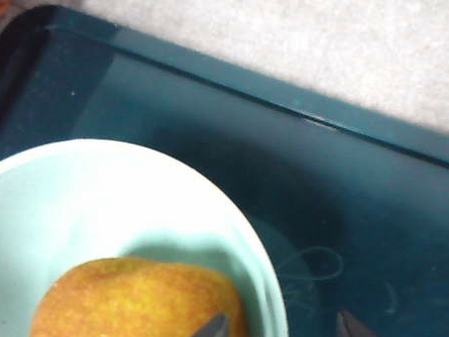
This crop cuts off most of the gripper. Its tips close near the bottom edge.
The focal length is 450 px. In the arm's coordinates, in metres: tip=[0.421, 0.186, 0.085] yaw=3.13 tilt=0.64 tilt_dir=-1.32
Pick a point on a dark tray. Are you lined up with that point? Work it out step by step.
Dark tray: at (447, 241)
Where the gripper would land if lowered straight down: (284, 328)
Error right in the picture ≈ 0.054 m
Error up in the picture ≈ 0.032 m
Picture right, in the arm's axes = (cos(yaw), sin(yaw)) = (cos(3.13), sin(3.13)) = (-1.000, 0.012)
Picture up, in the arm's axes = (-sin(yaw), cos(yaw)) = (-0.012, -1.000)
Move = error right * picture right + error up * picture up = 0.054 * (-1.000, 0.012) + 0.032 * (-0.012, -1.000) = (-0.054, -0.031) m
Goal = tip + move = (0.421, 0.186) + (-0.054, -0.031) = (0.367, 0.155) m
Distance to move = sqrt((-0.054)^2 + (-0.031)^2) = 0.062 m
Lined up (within 0.02 m)? 0.062 >= 0.02, so no
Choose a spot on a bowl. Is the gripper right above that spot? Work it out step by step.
Bowl: at (57, 206)
Where the gripper would land if lowered straight down: (284, 328)
Error right in the picture ≈ -0.084 m
Error up in the picture ≈ 0.041 m
Picture right, in the arm's axes = (cos(yaw), sin(yaw)) = (cos(3.13), sin(3.13)) = (-1.000, 0.012)
Picture up, in the arm's axes = (-sin(yaw), cos(yaw)) = (-0.012, -1.000)
Move = error right * picture right + error up * picture up = -0.084 * (-1.000, 0.012) + 0.041 * (-0.012, -1.000) = (0.084, -0.042) m
Goal = tip + move = (0.421, 0.186) + (0.084, -0.042) = (0.505, 0.144) m
Distance to move = sqrt(0.084^2 + (-0.042)^2) = 0.094 m
Lined up (within 0.02 m)? 0.094 >= 0.02, so no
